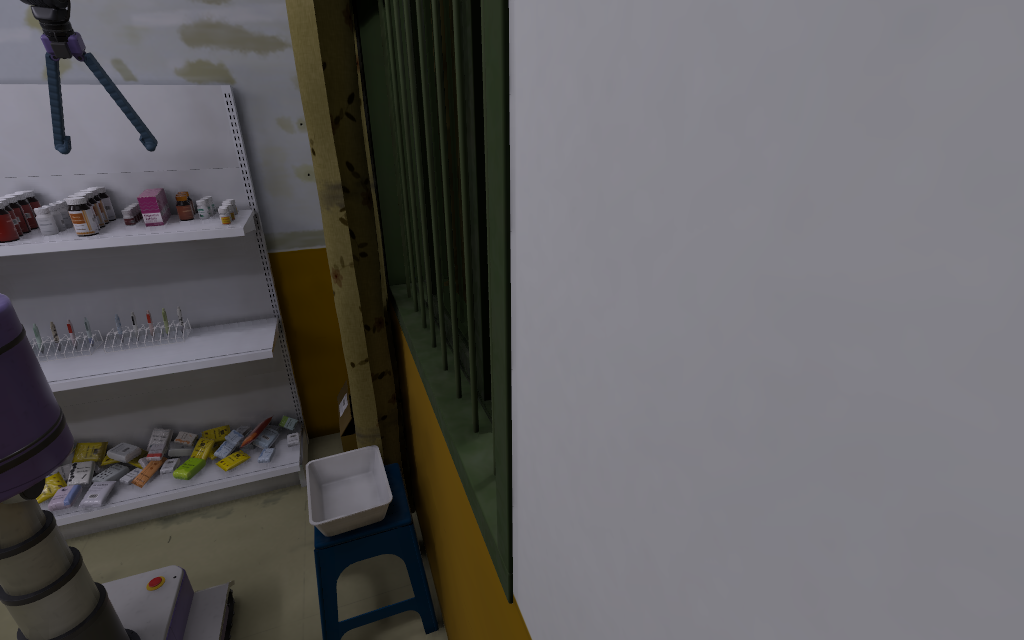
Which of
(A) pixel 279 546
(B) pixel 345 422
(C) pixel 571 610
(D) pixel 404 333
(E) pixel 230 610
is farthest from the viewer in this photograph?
(B) pixel 345 422

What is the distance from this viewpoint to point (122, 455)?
2.001 meters

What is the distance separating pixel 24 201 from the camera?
162.2cm

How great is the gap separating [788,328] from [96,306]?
242.7 centimetres

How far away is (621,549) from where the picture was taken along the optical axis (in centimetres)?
32.3

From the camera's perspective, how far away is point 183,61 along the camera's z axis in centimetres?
173.5

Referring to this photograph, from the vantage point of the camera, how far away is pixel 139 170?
1.774m

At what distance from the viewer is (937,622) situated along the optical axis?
5.58 inches

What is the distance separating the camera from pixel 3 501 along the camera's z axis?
3.225 feet

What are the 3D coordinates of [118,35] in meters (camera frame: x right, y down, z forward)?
(-1.337, -0.967, 1.649)

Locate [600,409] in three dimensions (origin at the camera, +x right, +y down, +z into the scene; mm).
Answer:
(59, 59, 322)

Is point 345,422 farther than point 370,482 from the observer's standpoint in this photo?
Yes

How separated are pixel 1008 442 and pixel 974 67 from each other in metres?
0.091

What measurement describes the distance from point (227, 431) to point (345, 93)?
1725mm

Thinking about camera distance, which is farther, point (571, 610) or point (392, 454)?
point (392, 454)

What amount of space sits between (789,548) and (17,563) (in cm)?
148.5

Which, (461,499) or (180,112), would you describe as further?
(180,112)

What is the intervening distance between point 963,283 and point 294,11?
1.300 m

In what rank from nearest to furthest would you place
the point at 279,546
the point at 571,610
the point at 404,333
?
1. the point at 571,610
2. the point at 404,333
3. the point at 279,546

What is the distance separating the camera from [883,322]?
0.143m

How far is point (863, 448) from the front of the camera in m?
0.155

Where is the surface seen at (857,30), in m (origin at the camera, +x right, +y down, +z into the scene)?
(0.098, -0.082, 0.138)

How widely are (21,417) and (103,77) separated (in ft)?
3.240
